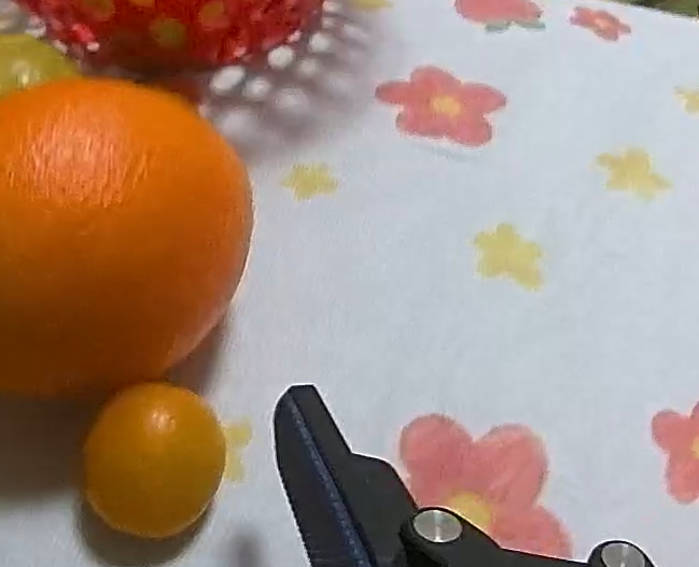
Operator: Find the big orange and give the pixel. Answer in JSON.
Robot: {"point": [69, 240]}
